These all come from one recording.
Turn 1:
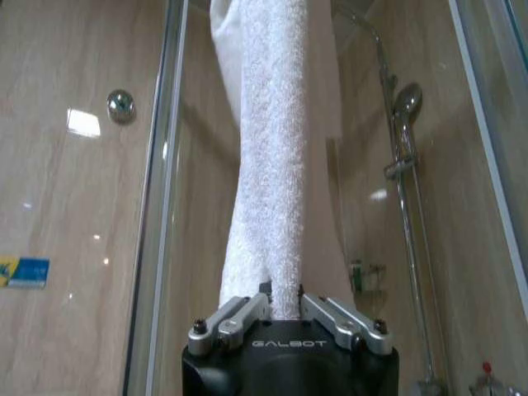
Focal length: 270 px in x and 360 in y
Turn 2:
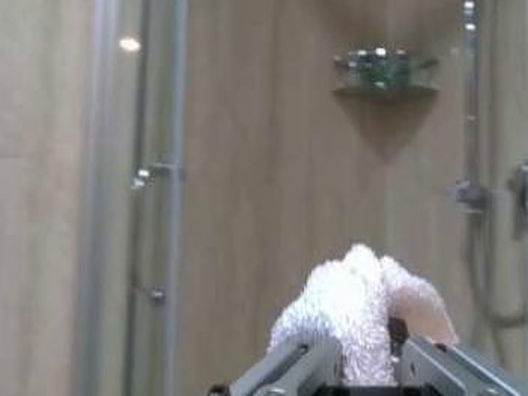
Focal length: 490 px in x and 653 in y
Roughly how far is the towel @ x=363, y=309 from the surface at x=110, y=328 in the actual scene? Approximately 100.8 centimeters.
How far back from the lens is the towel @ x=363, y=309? Approximately 17.2 centimeters.
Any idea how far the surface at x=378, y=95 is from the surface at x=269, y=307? Approximately 57.0 centimeters.
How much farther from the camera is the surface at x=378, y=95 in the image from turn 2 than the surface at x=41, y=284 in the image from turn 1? 66.7 centimeters.
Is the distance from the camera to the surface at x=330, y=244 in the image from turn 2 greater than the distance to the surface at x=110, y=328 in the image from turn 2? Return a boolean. True
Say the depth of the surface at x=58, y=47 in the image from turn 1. Approximately 95.6 centimeters.
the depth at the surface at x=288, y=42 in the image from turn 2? Approximately 136.4 centimeters.
